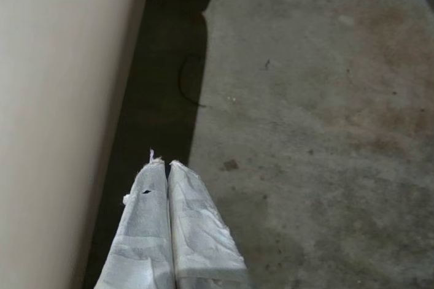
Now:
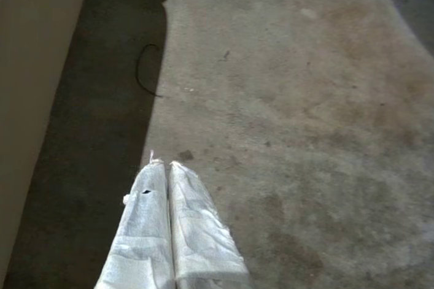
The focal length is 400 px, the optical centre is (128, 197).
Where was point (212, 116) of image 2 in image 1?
[255, 125]
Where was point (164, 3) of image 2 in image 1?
[204, 12]
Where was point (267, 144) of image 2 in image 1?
[310, 152]
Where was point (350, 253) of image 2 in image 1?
[396, 259]
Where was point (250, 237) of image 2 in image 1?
[296, 245]
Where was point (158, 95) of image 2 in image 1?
[201, 105]
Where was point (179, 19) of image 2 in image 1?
[219, 29]
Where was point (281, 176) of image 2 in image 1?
[325, 183]
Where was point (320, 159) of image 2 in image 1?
[363, 166]
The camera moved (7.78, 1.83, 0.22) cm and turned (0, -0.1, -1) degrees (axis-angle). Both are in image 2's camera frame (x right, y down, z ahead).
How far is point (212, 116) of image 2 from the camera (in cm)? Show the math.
Same point in image 1: (255, 125)
Lens distortion: small
With the camera's turn undone = (255, 125) rotated by (0, 0.1, 1) degrees = (257, 127)
Parallax in x = 257 - 212 = 45 px
Pixels from centre = 257 - 128 = 129 px
Depth = (focal length * move right - pixels from centre * move ahead) / parallax = (400 * 7.78 - 129 * 0.22) / 45 = (3112 - 28.38) / 45 = 3083.62 / 45 = 68.5 cm
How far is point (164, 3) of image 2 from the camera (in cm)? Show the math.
Same point in image 1: (204, 12)
Lens distortion: small
With the camera's turn undone = (204, 12) rotated by (0, 0.1, 1) degrees = (208, 13)
Parallax in x = 208 - 164 = 44 px
Pixels from centre = 208 - 128 = 80 px
Depth = (focal length * move right - pixels from centre * move ahead) / parallax = (400 * 7.78 - 80 * 0.22) / 44 = (3112 - 17.6) / 44 = 3094.4 / 44 = 70.3 cm
